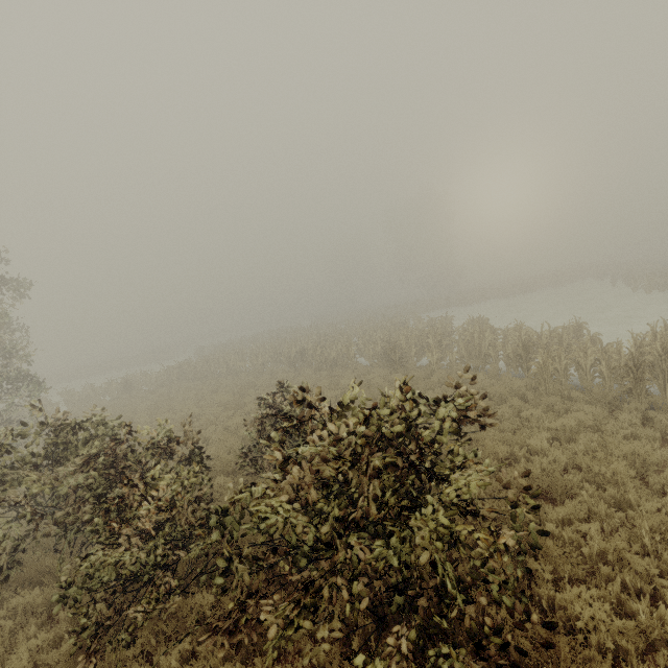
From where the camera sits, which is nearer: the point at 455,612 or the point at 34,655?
the point at 455,612

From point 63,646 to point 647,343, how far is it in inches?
639

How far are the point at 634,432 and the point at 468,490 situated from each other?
24.2 ft

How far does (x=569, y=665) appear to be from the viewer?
3.67 metres

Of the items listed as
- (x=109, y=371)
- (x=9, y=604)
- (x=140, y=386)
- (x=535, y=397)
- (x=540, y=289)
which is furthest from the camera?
(x=109, y=371)

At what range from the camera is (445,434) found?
4.13 meters

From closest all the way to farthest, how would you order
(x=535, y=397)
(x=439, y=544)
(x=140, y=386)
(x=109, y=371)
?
(x=439, y=544), (x=535, y=397), (x=140, y=386), (x=109, y=371)

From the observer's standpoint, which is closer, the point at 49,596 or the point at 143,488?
the point at 143,488

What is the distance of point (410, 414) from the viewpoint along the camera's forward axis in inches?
181

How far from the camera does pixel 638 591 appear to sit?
4656mm

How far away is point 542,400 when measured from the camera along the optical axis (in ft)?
34.1

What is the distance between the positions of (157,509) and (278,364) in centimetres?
2055

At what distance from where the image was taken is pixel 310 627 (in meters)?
3.52

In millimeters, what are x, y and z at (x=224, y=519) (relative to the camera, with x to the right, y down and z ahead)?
(-1523, 2587, 4664)

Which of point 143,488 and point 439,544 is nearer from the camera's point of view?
point 439,544
